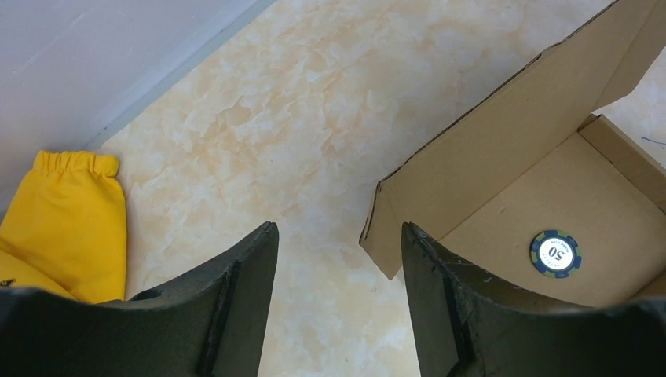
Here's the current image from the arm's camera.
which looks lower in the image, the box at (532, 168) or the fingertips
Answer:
The fingertips
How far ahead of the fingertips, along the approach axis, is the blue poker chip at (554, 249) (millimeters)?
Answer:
64
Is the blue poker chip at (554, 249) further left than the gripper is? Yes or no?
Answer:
No
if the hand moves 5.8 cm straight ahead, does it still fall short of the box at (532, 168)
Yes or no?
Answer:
Yes
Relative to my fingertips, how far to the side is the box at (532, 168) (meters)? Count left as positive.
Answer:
-0.175
